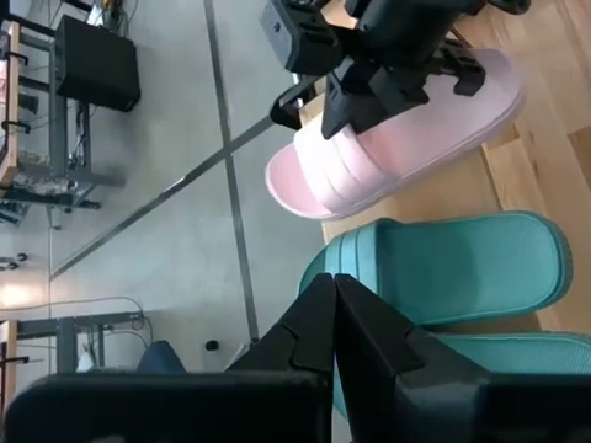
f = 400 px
Prompt: Need depth of the surface at x=532, y=355 from the camera.
Response: ~0.28 m.

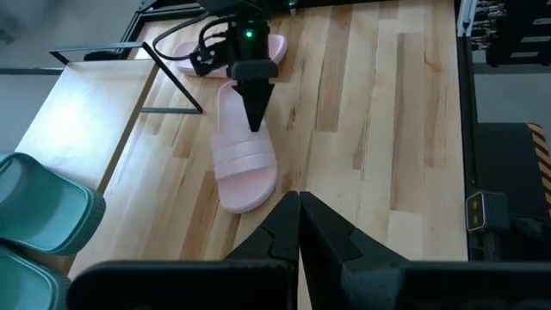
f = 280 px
Prompt: Need depth of the surface at x=183, y=227 from the camera.
Response: ~0.46 m.

